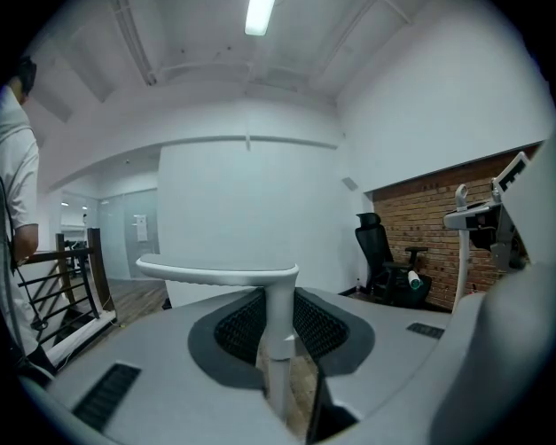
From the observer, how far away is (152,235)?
4.654 ft

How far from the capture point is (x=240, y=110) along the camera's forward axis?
134.4 centimetres

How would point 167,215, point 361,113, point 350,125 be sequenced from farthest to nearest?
point 350,125 → point 361,113 → point 167,215

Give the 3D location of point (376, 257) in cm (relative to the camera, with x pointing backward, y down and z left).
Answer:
(-111.4, 34.1, -95.8)

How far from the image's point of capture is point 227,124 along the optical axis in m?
1.300

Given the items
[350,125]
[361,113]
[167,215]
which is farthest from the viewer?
[350,125]

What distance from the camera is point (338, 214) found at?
1.647 metres

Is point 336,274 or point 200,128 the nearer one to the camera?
point 200,128

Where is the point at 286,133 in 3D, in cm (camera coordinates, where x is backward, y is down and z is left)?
(-147.9, -110.5, -11.1)

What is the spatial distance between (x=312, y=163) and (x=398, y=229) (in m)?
1.323

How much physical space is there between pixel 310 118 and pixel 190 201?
1.893 metres

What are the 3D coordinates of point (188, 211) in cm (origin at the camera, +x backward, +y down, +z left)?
(-122.0, -11.5, 91.7)

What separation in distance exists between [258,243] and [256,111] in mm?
1626

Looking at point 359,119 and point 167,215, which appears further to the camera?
point 359,119

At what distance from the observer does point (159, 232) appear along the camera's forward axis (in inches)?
44.30

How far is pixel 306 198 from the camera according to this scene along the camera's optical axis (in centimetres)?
154.5

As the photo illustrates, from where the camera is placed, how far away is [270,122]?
1.433 m

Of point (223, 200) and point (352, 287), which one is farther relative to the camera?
point (352, 287)

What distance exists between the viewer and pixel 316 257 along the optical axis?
1532 millimetres

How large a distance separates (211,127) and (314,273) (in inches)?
82.73

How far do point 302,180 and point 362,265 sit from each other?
1408 mm

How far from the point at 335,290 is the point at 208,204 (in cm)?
185.3

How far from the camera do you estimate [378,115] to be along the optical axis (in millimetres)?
1132
